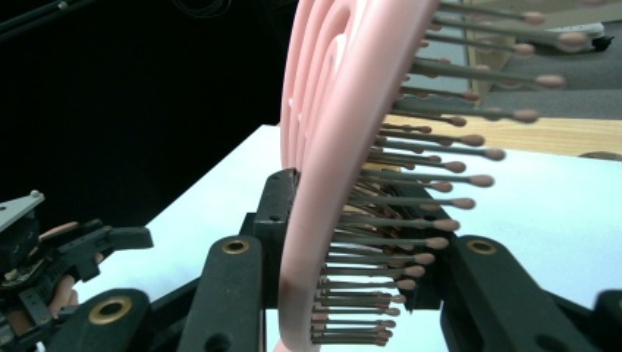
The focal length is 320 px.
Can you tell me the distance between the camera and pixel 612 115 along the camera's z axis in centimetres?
117.8

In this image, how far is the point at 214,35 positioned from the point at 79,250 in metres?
1.311

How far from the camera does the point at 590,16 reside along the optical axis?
3.442 ft

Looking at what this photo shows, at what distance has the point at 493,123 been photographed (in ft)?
1.431

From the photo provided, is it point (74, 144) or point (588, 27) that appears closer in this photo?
point (74, 144)

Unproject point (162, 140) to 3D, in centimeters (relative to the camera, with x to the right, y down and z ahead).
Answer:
(-59.2, -14.2, 127.0)

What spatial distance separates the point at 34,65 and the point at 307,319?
4.056 ft

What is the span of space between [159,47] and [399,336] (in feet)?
4.319

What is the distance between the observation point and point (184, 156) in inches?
54.10

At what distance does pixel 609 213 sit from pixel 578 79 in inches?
59.64

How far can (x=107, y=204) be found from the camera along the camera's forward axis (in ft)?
3.759

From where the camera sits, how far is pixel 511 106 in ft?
4.650

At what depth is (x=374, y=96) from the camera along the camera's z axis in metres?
0.048

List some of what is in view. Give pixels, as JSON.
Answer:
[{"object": "bristles", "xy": [411, 220]}]

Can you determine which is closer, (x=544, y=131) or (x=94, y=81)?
(x=544, y=131)

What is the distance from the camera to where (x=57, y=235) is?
0.311m

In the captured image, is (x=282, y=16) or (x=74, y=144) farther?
(x=282, y=16)

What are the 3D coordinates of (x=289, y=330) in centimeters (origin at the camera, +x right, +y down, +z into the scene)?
(-0.5, 3.7, 7.5)
